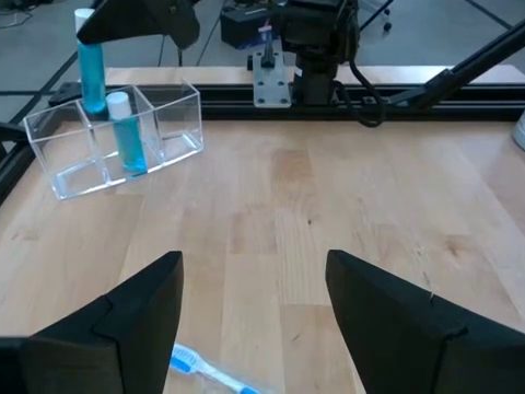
Would turning the camera right reduce the error in centring the blue bottle at (126, 125)?
Answer: no
To put the white cap at (116, 99) dead centre, is aiming the camera a bit more to the left the correct fix?
Answer: yes
